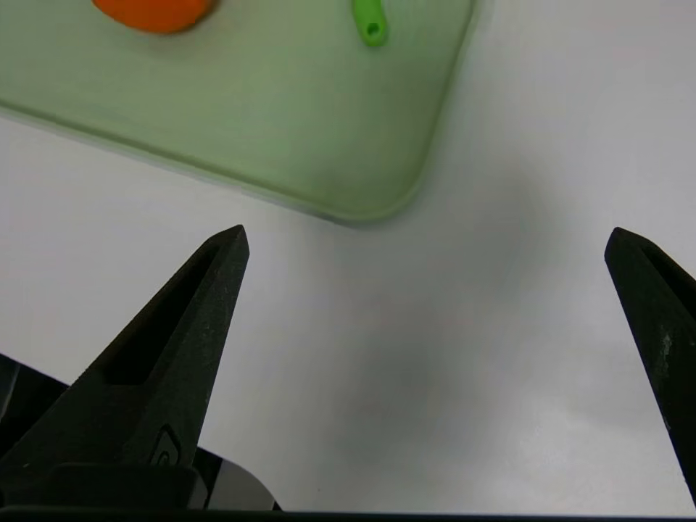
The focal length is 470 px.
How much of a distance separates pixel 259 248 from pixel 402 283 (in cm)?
8.0

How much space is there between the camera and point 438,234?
230 millimetres

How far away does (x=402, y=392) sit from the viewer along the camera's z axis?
23.2 cm

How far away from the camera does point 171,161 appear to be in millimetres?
271

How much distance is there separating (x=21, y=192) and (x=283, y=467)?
23.1 cm

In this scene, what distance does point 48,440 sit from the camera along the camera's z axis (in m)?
0.066

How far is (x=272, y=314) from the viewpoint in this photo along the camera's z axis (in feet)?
0.832

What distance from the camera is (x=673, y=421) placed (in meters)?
0.083

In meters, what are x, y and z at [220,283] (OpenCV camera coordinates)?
(-0.027, 0.005, 0.102)

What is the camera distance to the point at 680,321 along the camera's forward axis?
3.18 inches

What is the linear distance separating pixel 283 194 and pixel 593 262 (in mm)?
158

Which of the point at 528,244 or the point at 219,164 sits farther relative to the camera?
the point at 219,164

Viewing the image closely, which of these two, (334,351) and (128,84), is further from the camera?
(128,84)

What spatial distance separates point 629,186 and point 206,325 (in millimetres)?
198

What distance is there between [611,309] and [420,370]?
94 millimetres

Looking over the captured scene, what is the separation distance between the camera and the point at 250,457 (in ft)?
0.834

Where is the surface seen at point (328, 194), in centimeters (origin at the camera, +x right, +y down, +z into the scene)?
(-0.9, -3.4, 24.5)

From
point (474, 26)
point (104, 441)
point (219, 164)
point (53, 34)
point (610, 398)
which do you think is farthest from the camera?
point (53, 34)

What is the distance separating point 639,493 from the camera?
0.656 feet

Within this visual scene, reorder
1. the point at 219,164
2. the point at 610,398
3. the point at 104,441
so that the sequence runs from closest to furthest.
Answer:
the point at 104,441, the point at 610,398, the point at 219,164

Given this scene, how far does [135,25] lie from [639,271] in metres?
0.259

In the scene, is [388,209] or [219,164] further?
[219,164]

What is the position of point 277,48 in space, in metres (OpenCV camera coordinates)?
(-0.037, -0.114, 0.256)
